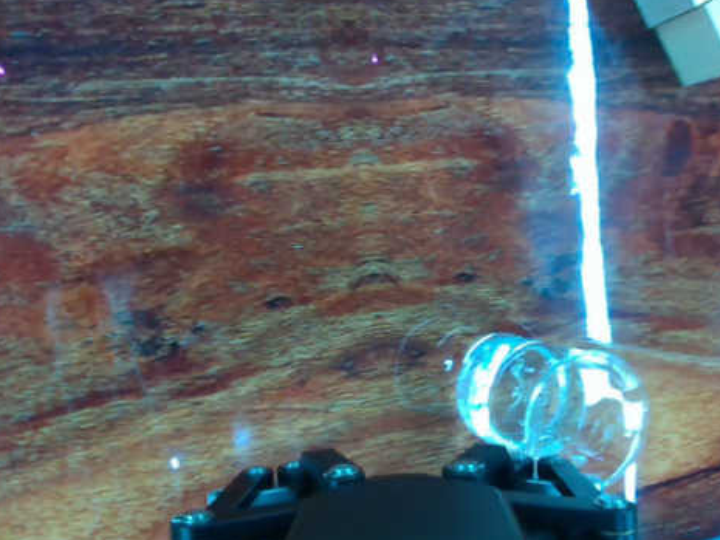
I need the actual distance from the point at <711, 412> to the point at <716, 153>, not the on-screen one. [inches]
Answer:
approx 9.3 inches
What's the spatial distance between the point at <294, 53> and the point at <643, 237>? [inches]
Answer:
13.1 inches or so.
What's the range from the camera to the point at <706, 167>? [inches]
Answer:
It's about 24.3 inches away.
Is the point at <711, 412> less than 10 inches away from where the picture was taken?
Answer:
Nope
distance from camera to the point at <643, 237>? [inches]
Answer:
23.6 inches or so.
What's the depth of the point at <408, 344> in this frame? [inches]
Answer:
Around 21.4 inches.
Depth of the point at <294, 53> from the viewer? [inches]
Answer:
Close to 20.2 inches.
